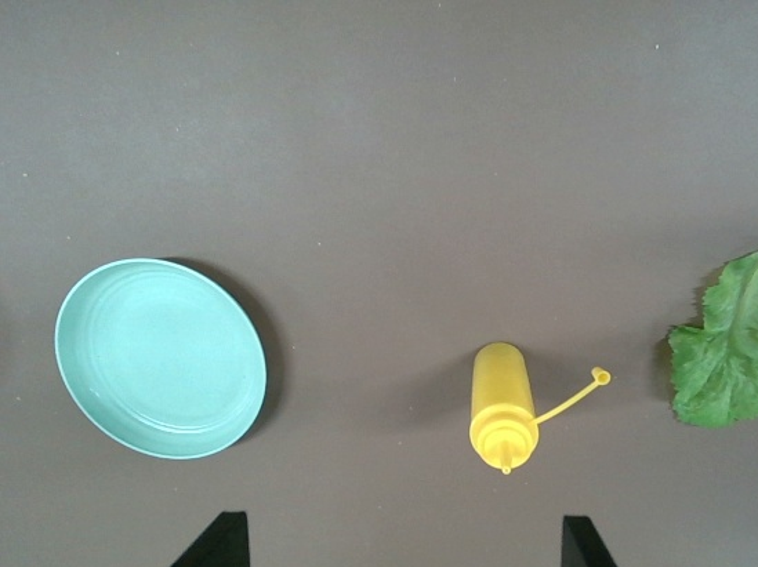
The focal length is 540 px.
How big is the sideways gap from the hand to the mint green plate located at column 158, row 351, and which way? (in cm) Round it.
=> 26 to the left
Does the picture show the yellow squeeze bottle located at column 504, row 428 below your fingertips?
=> No
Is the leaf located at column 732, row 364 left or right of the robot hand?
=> right
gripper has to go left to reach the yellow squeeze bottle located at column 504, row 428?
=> No
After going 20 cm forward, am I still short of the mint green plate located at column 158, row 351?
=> Yes
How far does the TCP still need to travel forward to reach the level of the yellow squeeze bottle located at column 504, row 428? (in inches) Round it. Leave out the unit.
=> 7
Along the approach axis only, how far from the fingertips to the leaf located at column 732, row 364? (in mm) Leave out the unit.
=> 314
